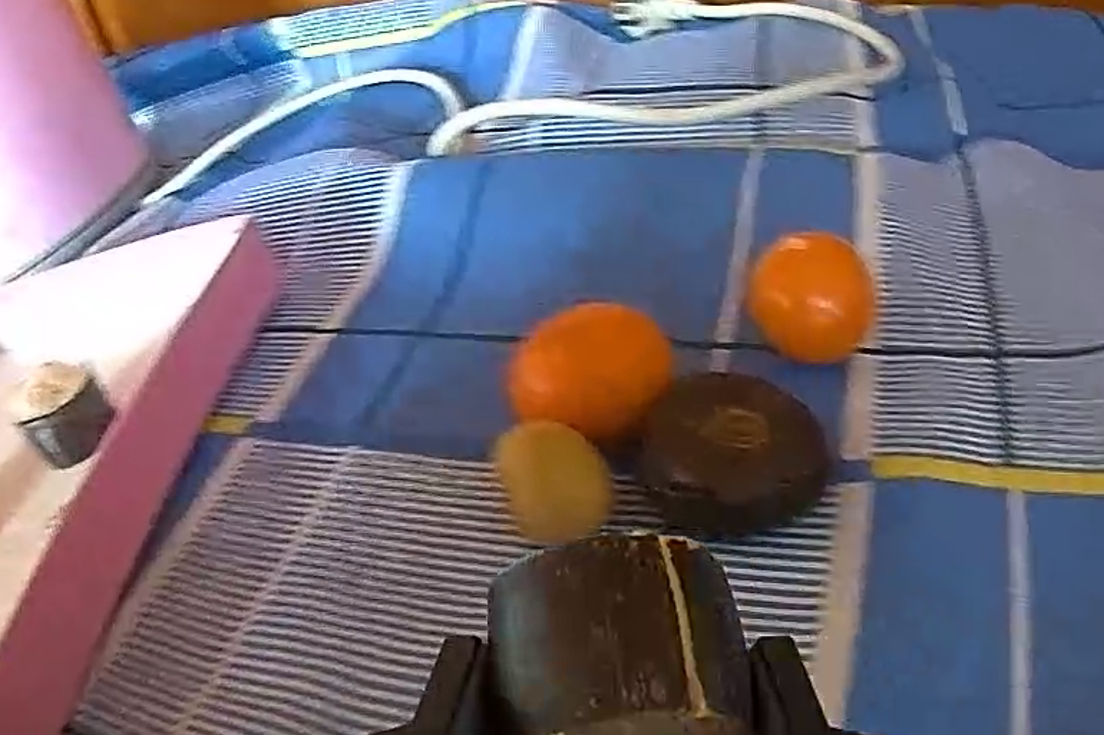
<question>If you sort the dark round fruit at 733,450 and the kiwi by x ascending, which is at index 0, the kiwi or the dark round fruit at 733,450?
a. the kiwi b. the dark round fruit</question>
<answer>a</answer>
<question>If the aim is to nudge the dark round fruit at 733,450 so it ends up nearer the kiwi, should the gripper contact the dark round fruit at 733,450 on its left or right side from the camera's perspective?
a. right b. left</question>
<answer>a</answer>
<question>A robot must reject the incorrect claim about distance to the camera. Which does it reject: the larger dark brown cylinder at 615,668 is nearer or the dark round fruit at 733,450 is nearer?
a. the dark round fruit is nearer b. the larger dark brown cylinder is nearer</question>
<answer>a</answer>
